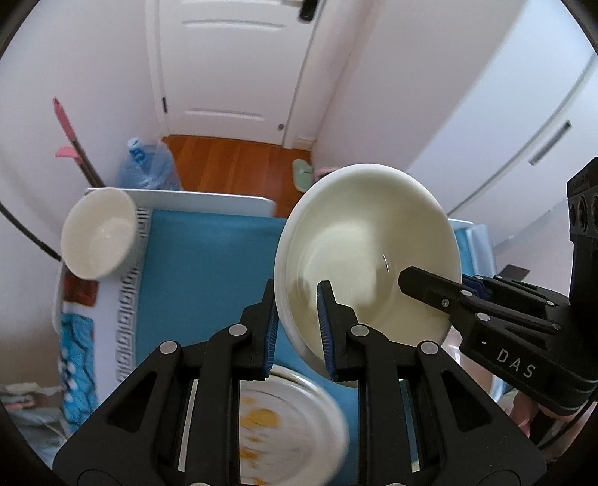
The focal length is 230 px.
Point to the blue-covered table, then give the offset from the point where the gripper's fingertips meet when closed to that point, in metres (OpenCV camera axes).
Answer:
[209,254], offset (-0.114, -0.011, 0.152)

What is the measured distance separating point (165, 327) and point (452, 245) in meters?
0.298

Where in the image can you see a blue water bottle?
(148, 166)

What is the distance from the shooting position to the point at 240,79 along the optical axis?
2.948 ft

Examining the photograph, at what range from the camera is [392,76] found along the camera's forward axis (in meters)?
0.512

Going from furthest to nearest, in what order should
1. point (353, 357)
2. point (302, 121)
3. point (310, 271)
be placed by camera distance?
point (302, 121) → point (310, 271) → point (353, 357)

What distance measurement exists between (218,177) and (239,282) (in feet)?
3.502

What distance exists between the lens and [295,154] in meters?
1.434

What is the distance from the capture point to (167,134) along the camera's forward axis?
1.156m

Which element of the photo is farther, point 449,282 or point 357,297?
point 357,297

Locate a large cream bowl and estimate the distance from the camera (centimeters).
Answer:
(368, 239), 16.0 centimeters

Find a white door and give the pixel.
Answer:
[228,64]

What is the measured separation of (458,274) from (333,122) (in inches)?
41.07

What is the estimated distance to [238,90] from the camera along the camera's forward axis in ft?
3.137

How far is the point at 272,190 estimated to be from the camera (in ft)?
4.097

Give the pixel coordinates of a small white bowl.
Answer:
(99, 232)

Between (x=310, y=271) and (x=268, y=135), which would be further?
(x=268, y=135)

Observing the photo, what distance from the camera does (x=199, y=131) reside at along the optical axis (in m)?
1.168

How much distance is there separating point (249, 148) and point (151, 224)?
1.218 m

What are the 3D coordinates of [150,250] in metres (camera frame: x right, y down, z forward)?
(-0.198, 0.018, 0.262)

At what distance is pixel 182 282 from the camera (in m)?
0.258

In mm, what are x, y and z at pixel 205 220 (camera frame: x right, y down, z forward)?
(-129, -23, 301)
